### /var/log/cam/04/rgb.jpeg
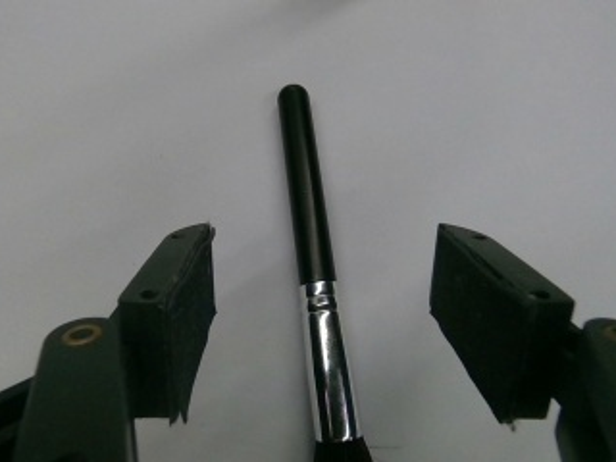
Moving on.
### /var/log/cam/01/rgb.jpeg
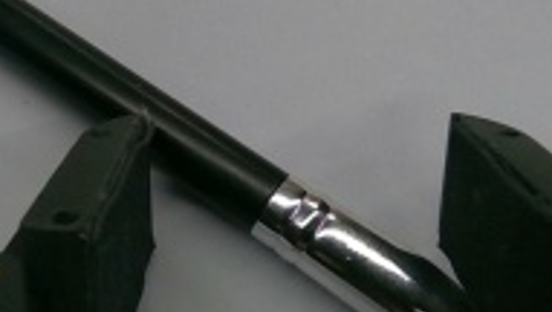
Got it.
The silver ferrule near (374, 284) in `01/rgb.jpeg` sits 10 cm from the camera.
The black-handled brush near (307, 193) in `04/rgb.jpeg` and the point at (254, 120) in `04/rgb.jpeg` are 4 cm apart.
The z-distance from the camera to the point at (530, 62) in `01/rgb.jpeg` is 14 cm.
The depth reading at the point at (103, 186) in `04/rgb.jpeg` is 15 cm.
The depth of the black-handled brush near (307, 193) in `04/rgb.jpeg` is 14 cm.
